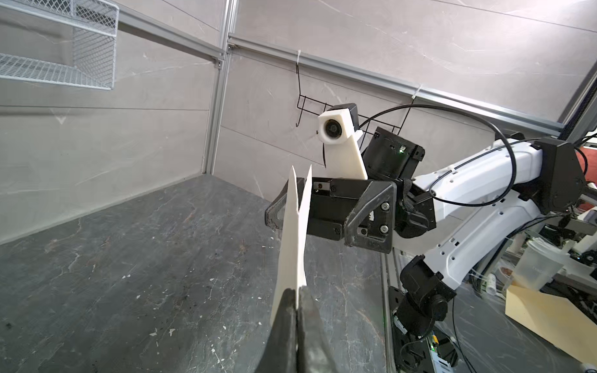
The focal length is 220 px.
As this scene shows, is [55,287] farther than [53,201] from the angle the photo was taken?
No

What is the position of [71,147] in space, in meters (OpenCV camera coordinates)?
(-0.486, -0.078, 0.461)

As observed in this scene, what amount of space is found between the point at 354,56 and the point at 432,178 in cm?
47.2

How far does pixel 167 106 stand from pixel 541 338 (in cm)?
118.8

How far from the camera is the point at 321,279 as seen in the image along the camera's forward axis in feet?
1.79

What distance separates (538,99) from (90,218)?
112.7 cm

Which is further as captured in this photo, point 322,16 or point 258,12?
point 258,12

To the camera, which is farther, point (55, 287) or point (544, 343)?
point (544, 343)

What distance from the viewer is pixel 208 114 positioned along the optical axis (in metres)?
0.82

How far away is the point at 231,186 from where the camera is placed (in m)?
0.83

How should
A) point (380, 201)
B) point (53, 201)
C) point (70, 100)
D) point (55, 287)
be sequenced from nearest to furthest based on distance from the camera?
point (380, 201) → point (55, 287) → point (70, 100) → point (53, 201)

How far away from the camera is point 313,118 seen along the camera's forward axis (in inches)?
29.37

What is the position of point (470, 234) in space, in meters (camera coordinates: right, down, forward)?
(0.320, 0.083, 0.408)

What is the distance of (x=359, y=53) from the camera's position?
2.133ft

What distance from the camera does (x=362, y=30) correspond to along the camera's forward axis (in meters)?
0.63

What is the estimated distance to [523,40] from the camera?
529 millimetres

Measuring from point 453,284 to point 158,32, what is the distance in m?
0.83

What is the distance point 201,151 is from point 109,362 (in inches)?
26.30

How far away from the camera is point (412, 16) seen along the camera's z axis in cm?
58.6

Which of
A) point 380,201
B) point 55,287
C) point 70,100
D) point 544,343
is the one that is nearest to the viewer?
point 380,201

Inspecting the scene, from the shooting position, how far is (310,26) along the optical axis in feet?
2.21

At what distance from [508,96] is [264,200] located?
773 millimetres

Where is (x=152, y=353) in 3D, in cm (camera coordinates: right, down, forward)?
(-21.1, 22.3, 32.0)
